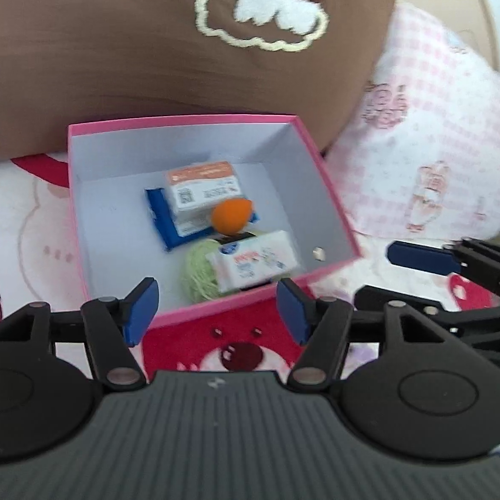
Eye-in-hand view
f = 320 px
Operator: Compared with panning left, does panning the camera right carry more or less chance of the pink checked pillow located at [436, 139] blocking the middle of the view?
Robot: more
Operator: Is the strip of image to the left of the pink checked pillow located at [436, 139] narrower than the strip to its right?
Robot: no
Operator: Which direction, right or left as seen by the camera, moves the blue pack located at [163, 220] horizontally farther from the white tissue pack located at [256, 265]?
Robot: left
Operator: If the white tissue pack located at [256, 265] drifted to the left in the image, would it gain clearance from the blue pack located at [163, 220]?
Robot: no
